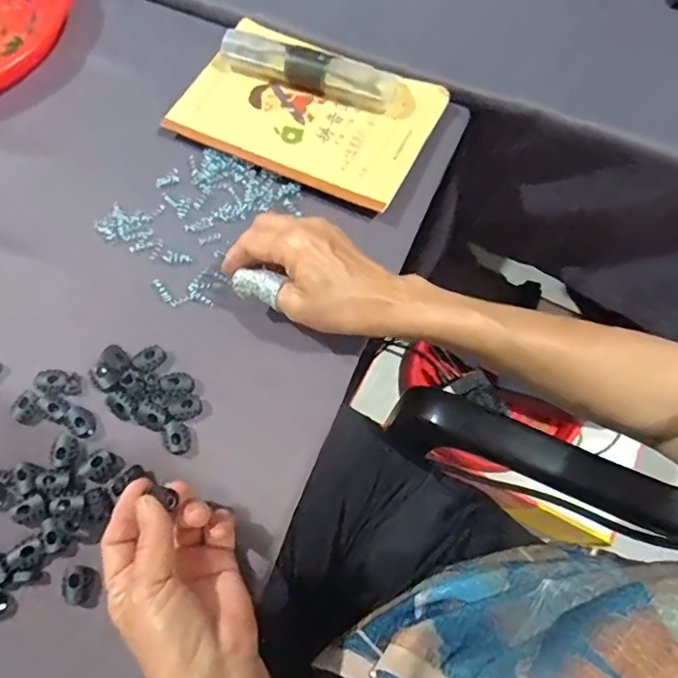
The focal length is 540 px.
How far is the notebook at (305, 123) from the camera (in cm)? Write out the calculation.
Endpoints: (201, 70), (417, 156)
True size ≈ 20.2 cm
Apparent size = √((417 − 201)² + (156 − 70)²) = 232 px
Distance from the camera = focal length × true size / apparent size = 540 × 20.2 / 232 = 47.0 cm
